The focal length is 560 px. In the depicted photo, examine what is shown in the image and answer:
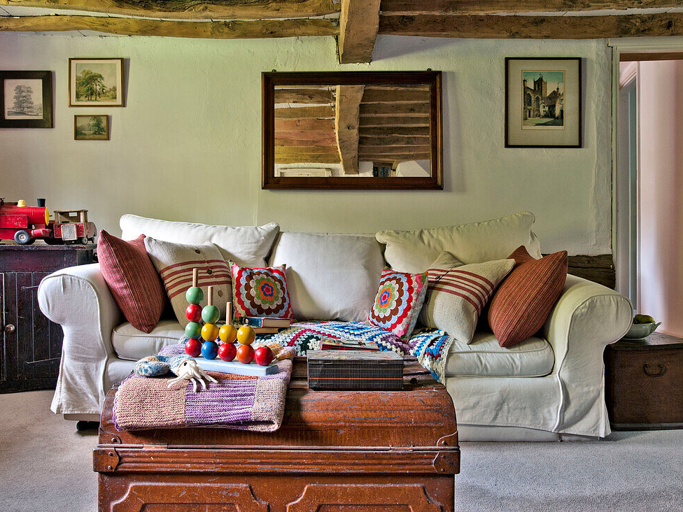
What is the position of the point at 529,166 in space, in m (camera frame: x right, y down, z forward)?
(1.15, -0.55, 3.41)

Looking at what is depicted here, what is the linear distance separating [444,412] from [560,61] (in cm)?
280

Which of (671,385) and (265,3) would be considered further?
(265,3)

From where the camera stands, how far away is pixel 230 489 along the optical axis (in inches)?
48.3

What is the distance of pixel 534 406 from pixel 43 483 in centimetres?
177

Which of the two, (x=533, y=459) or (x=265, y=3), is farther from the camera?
(x=265, y=3)

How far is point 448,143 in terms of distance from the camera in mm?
3395

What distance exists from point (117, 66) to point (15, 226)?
1.17 meters

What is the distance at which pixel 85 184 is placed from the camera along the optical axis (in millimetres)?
3404

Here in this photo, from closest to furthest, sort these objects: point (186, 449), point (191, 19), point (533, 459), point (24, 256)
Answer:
point (186, 449)
point (533, 459)
point (24, 256)
point (191, 19)

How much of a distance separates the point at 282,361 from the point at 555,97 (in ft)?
8.75

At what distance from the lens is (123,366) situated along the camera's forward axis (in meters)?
2.26

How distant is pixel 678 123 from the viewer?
163 inches

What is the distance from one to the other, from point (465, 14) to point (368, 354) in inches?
90.0

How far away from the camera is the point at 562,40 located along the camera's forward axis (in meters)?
3.38

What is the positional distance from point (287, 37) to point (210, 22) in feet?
1.52

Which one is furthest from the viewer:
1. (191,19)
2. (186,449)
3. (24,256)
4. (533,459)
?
(191,19)

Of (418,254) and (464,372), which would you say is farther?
(418,254)

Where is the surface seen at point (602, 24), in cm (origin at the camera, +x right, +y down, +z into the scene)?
(154, -137, 329)

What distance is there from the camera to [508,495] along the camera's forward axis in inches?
68.9

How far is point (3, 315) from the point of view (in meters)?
2.74

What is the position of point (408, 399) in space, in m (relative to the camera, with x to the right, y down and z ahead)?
(0.16, 0.34, 1.32)

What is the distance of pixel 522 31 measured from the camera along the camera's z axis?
10.8ft
